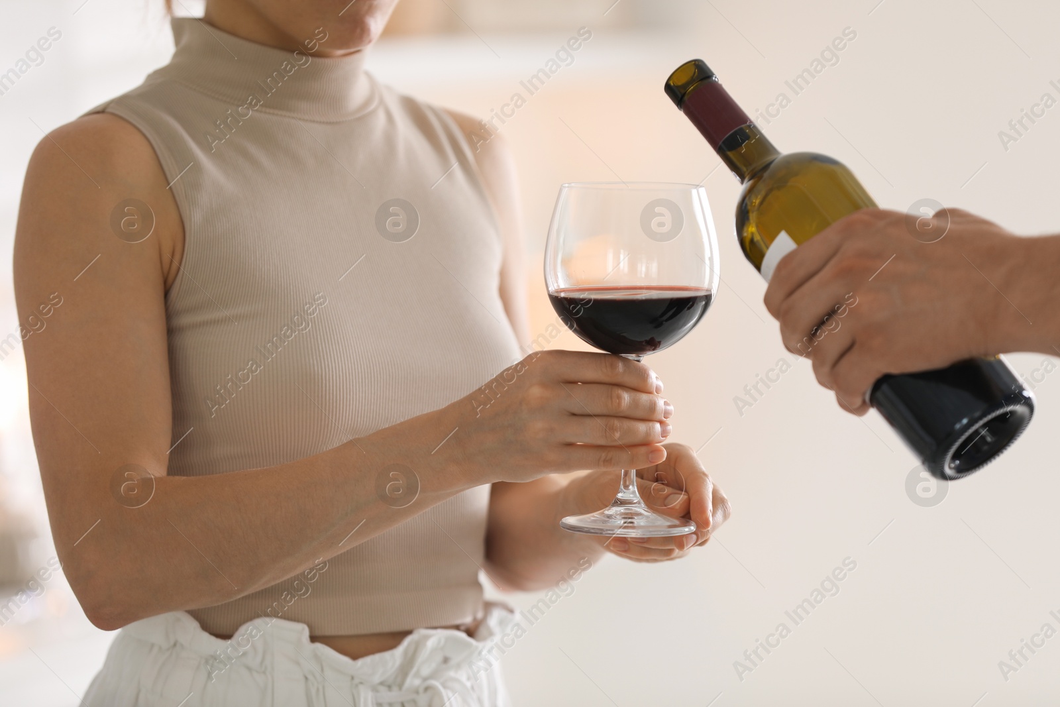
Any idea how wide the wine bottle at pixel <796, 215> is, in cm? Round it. roughly 7cm
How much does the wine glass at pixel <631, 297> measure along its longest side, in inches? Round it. Looks like 8in.
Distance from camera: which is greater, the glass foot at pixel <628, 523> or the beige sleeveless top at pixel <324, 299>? The more distant is the beige sleeveless top.
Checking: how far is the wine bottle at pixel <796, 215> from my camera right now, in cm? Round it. Looks like 83cm.
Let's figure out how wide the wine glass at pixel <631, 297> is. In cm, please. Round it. 9cm wide.
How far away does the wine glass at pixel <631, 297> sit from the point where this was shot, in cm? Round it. About 77cm from the camera.
